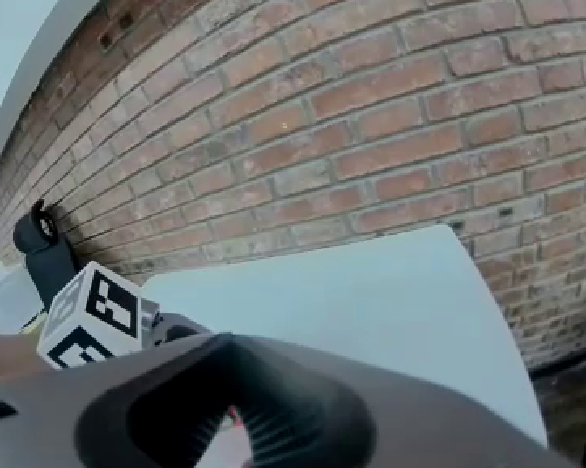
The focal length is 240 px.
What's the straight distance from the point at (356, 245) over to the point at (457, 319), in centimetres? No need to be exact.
24 cm.
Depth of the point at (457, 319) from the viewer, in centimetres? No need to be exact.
28 cm.
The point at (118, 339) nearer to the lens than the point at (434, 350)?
Yes.
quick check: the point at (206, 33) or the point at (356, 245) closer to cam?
The point at (206, 33).
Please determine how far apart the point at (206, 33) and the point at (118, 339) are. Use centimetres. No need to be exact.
47 cm.
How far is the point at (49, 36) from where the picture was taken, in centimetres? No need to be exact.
25 cm.
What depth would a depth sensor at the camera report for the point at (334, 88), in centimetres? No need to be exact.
36 cm.
